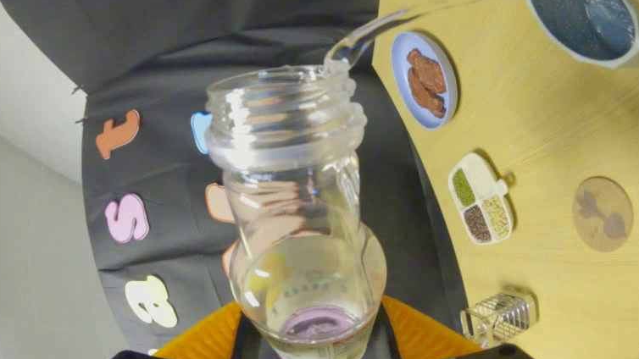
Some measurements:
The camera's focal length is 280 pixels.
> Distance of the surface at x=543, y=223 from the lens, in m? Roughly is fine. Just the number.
0.25
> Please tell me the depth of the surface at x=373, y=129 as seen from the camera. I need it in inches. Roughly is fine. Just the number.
31
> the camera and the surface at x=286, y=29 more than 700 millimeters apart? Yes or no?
yes
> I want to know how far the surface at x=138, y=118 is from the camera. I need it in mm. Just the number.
949
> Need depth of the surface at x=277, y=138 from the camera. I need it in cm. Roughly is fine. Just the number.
7
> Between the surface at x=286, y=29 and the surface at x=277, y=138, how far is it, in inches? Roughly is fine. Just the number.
41
